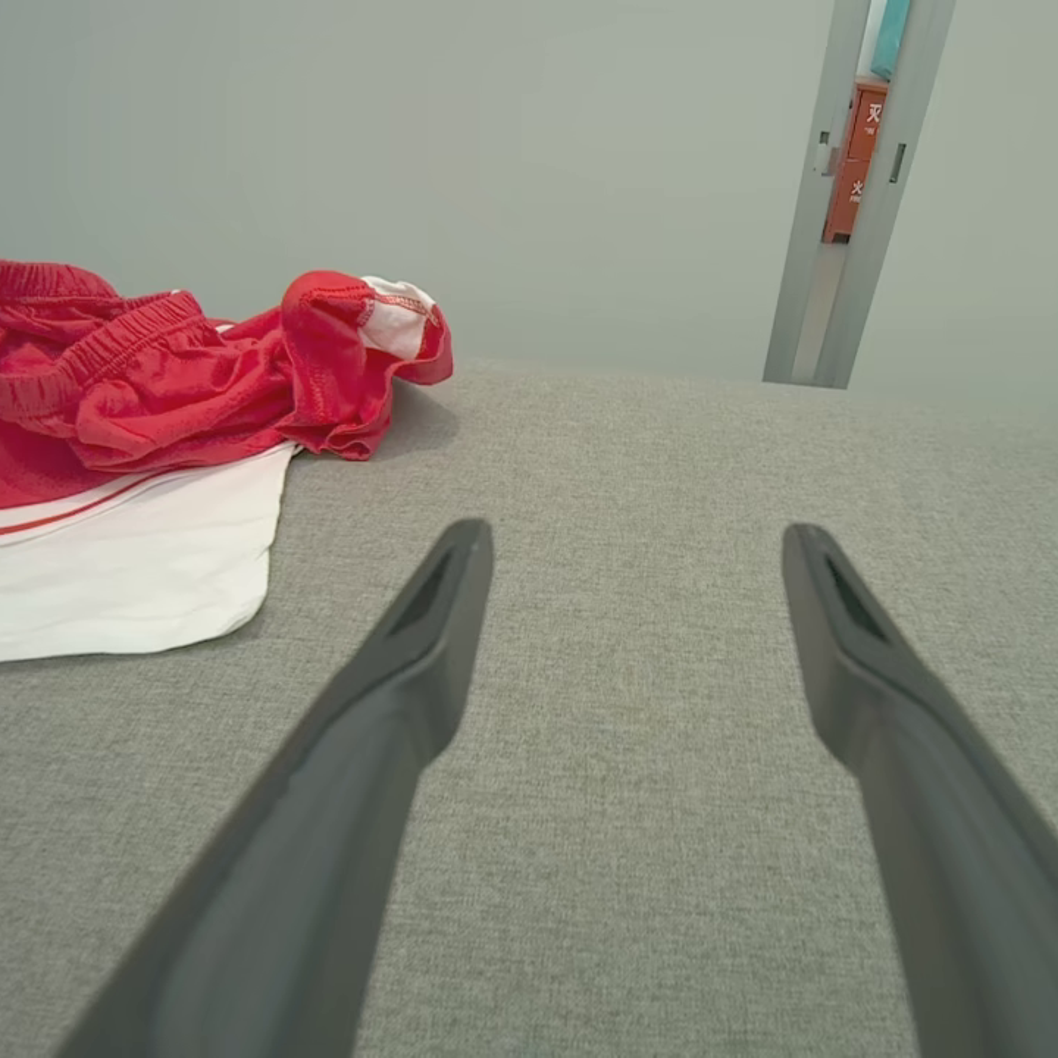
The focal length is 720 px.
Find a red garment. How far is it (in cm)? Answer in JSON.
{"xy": [24, 387], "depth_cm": 26.5}
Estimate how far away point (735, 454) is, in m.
0.373
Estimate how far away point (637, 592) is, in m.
0.276
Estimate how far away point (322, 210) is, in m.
0.704
